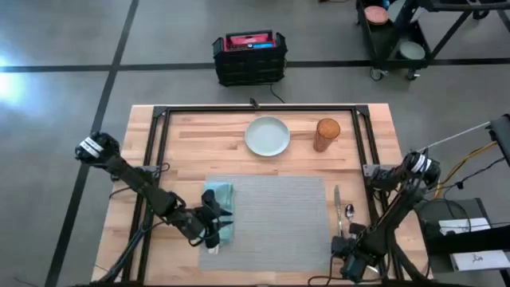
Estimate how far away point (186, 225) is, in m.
0.704
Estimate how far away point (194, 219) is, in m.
0.715
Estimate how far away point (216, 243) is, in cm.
77.9
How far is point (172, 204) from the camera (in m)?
0.752
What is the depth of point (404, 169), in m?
0.660
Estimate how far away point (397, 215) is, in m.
0.656
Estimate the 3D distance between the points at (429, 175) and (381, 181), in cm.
24.2
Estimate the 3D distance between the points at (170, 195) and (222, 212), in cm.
20.2
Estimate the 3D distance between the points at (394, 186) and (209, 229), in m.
0.639
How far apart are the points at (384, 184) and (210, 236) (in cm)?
61.5
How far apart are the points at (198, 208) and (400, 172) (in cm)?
60.2
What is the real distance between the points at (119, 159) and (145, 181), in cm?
9.1
